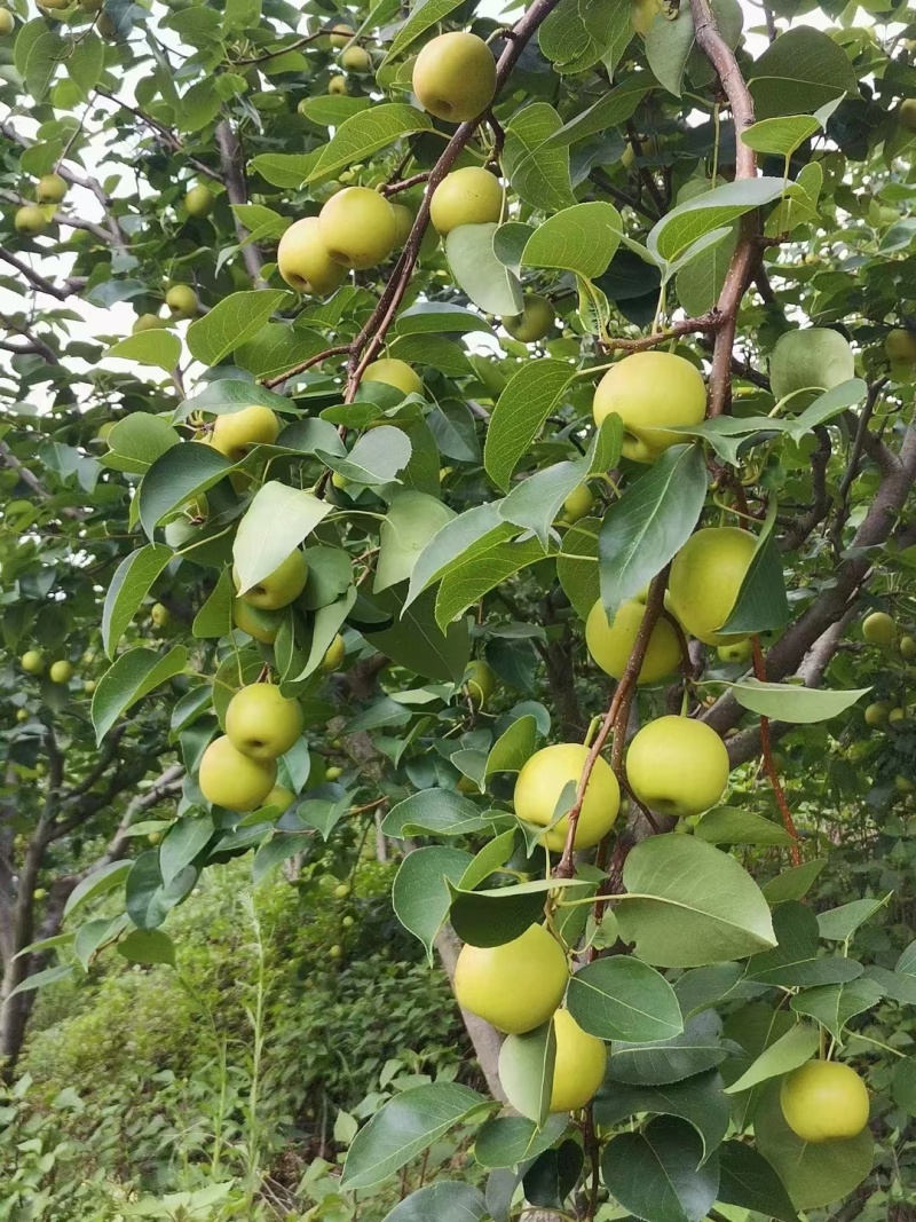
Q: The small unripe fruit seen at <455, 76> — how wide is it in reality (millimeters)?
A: Approximately 65 millimeters.
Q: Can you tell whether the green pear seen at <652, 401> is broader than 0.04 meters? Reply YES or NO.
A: YES
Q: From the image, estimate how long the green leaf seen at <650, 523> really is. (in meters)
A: Around 0.113 meters, longest side.
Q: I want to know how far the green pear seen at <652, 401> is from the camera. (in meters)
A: Looks like 0.845 meters.
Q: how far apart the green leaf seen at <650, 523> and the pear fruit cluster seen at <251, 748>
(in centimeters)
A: Best guess: 42.0 centimeters.
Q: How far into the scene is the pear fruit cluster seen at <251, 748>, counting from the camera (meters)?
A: Looks like 1.090 meters.
